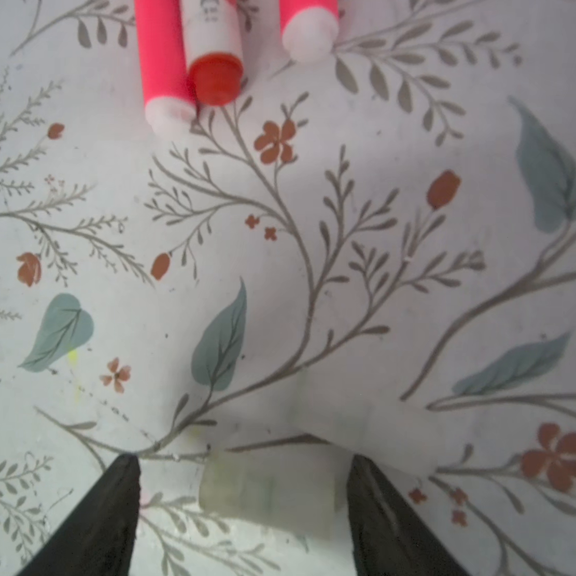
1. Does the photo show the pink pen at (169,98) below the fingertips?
No.
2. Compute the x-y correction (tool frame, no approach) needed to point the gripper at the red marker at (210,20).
0.7 cm left and 10.3 cm up.
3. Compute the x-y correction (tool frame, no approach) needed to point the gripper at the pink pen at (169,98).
2.0 cm left and 8.5 cm up.
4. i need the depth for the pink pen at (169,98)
It's roughly 9.9 cm from the lens.
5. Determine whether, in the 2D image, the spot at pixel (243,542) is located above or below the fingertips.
In the 2D image, the spot at pixel (243,542) is below the fingertips.
